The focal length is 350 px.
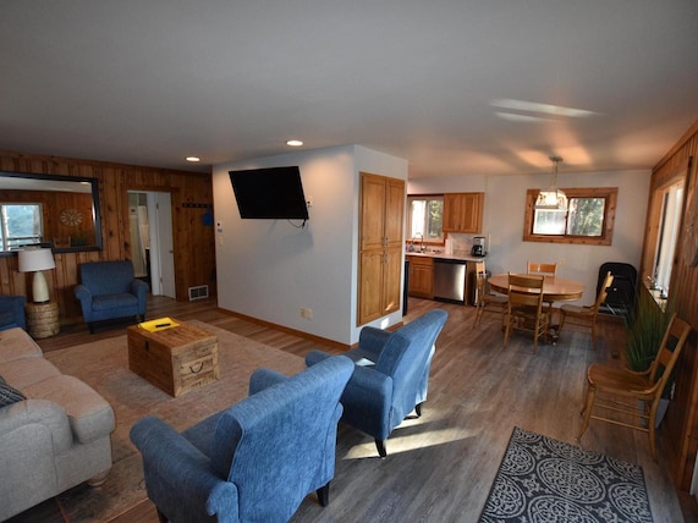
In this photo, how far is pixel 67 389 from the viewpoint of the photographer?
217 centimetres

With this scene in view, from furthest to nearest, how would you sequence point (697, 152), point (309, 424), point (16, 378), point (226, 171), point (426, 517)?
1. point (226, 171)
2. point (697, 152)
3. point (16, 378)
4. point (426, 517)
5. point (309, 424)

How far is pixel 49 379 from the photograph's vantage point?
2348 millimetres

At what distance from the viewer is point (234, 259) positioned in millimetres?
5423

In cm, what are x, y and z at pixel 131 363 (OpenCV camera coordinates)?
(-221, 103, 344)

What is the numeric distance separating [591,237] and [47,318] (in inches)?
320

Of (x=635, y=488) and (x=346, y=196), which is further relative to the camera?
(x=346, y=196)

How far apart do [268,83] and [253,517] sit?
2.23 metres

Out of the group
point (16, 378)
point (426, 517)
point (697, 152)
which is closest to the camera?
point (426, 517)

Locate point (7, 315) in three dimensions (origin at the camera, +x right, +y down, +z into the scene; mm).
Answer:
(-3937, 627, 3855)

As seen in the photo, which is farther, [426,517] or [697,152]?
[697,152]

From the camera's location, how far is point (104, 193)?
5257 millimetres

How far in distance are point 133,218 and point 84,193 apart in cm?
282

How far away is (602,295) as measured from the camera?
4324mm

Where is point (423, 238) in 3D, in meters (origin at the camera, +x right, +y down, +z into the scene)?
(1.59, -0.49, 7.59)

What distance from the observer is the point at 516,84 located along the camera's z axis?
2.10 m

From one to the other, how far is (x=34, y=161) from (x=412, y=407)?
570 cm

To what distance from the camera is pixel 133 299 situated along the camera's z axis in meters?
4.84

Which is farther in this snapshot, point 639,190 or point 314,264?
point 639,190

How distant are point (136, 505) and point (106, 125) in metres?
2.96

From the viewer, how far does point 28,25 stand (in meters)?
1.41

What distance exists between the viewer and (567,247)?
6.04 meters

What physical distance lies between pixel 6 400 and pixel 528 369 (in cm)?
421
